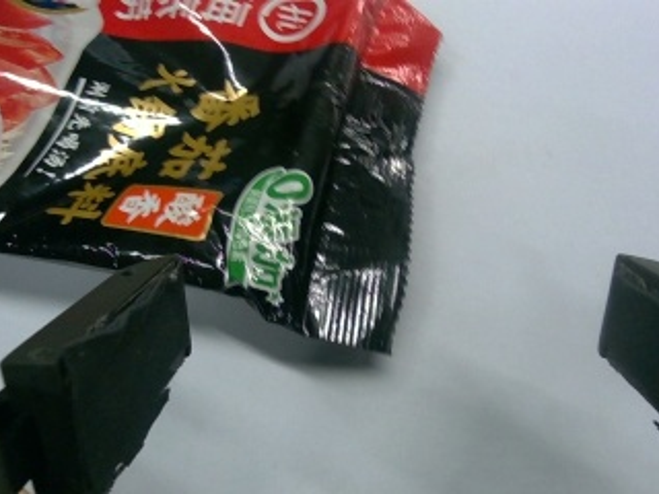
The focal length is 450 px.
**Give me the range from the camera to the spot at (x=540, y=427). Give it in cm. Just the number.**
12.6

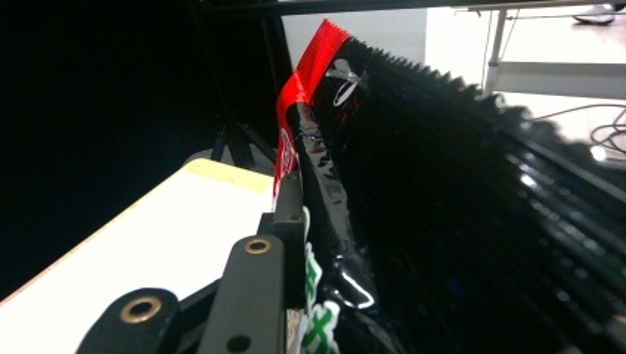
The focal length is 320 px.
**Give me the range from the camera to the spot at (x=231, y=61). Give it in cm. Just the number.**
147.6

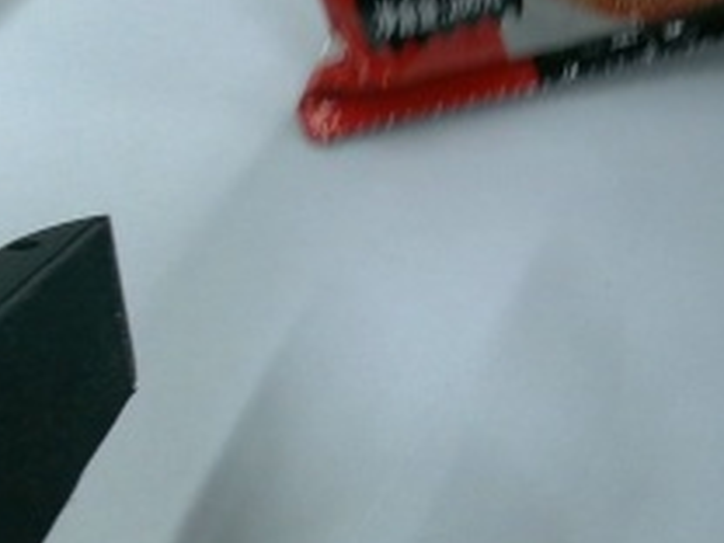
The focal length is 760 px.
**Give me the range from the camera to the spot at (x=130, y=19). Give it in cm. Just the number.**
18.4

